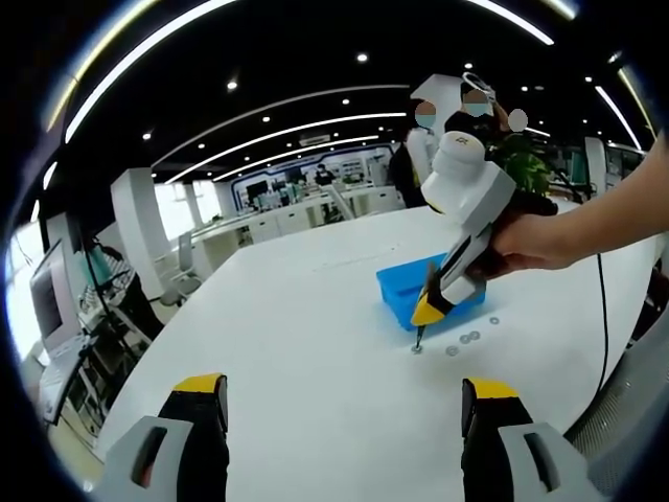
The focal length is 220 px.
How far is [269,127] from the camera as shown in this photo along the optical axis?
11.951ft

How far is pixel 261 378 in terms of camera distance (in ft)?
0.894

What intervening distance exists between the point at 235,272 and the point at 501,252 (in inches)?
31.60

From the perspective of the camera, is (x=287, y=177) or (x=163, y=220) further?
(x=287, y=177)

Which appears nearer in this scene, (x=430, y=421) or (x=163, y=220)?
(x=430, y=421)

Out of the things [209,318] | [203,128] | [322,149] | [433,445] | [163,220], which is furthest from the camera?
[322,149]

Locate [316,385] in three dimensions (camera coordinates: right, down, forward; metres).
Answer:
(-0.038, 0.143, 0.251)

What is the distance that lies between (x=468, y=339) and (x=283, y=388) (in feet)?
0.844

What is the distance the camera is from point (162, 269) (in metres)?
2.634

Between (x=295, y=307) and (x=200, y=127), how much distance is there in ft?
13.163

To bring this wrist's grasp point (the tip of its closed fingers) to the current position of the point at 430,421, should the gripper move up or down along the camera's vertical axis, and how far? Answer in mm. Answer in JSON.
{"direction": "down", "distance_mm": 92}

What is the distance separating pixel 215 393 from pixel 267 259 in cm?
77.2

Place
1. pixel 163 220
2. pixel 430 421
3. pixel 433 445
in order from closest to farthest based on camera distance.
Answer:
pixel 433 445 < pixel 430 421 < pixel 163 220

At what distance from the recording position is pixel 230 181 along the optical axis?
206.43 inches

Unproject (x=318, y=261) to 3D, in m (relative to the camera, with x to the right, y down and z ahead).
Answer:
(-0.084, -0.030, 0.655)

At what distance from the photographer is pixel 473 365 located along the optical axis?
0.723 ft

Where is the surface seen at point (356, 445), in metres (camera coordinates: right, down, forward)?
(0.010, 0.169, 0.168)

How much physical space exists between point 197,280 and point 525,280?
89.63 inches

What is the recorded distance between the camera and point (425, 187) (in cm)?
17.2

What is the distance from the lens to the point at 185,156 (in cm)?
329.9

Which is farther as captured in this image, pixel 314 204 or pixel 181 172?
pixel 181 172

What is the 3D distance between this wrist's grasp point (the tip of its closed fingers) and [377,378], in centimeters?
15.1

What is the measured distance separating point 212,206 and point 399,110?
18.182 feet

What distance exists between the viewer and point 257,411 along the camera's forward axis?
0.716 feet

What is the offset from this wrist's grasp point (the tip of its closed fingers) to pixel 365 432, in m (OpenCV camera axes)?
(0.015, 0.104, 0.064)

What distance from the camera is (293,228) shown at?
2669mm

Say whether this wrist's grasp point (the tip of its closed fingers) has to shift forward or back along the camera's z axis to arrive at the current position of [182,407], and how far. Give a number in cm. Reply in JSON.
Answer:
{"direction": "back", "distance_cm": 5.9}
